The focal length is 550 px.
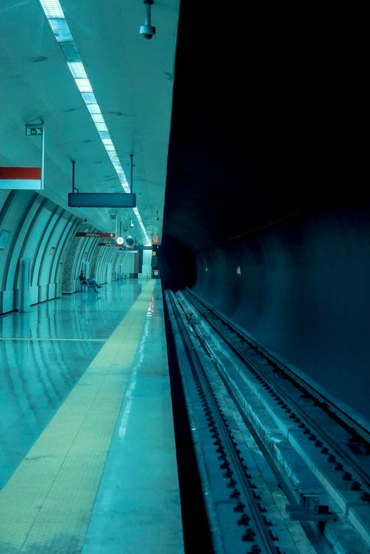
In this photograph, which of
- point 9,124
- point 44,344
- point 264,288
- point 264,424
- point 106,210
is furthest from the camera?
point 106,210

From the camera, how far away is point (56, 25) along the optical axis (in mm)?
5650

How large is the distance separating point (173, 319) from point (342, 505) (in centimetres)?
1701

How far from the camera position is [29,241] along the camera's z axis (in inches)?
685

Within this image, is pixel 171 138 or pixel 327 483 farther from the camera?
pixel 171 138

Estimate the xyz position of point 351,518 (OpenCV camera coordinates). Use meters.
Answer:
(1.30, 1.88, 4.36)

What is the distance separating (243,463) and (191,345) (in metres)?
8.51

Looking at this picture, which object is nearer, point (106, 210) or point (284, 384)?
point (284, 384)

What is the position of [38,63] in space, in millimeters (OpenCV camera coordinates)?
(-1808, -2628, 6643)

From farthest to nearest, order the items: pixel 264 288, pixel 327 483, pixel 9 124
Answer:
1. pixel 264 288
2. pixel 9 124
3. pixel 327 483

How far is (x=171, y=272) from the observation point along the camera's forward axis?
49.4 metres

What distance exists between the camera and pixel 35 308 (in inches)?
747

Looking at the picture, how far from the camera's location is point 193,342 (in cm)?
1533

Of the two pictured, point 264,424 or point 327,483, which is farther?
point 264,424

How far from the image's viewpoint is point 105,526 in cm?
317

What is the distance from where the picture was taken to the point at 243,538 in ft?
13.5

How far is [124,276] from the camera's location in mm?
62928

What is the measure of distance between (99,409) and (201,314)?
54.3 feet

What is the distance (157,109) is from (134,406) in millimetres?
4587

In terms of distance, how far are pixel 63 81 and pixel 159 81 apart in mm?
1360

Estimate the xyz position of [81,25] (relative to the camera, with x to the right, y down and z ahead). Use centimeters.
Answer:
(-107, -262, 562)

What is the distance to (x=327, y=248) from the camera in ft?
28.8

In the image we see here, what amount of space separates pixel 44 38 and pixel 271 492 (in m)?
5.25
